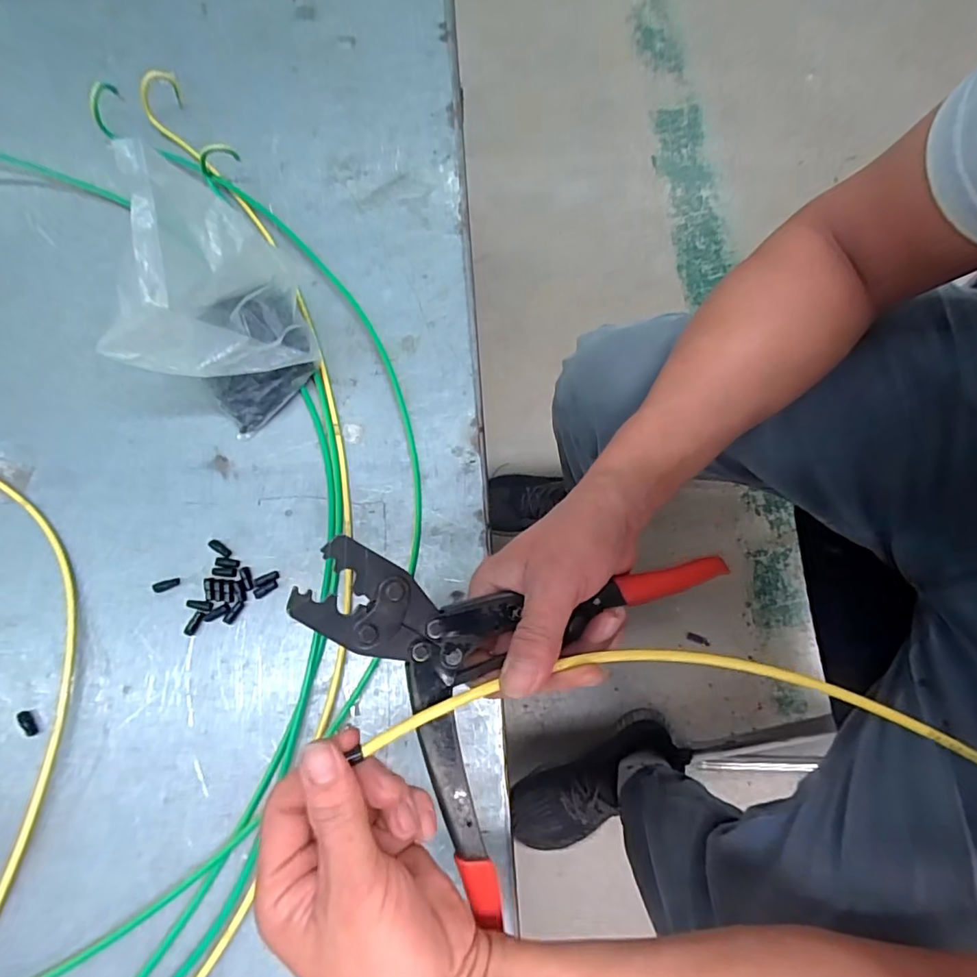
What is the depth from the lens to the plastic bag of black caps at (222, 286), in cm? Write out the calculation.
Opposite edges: (118, 139), (256, 431)
Actual size parallel to the image plane ≈ 26.8 cm
Apparent size = √((256 − 118)² + (431 − 139)²) = 323 px
Focal length ≈ 520 px
Depth = focal length × actual size ÷ apparent size = 520 × 26.8 ÷ 323 = 43.1 cm
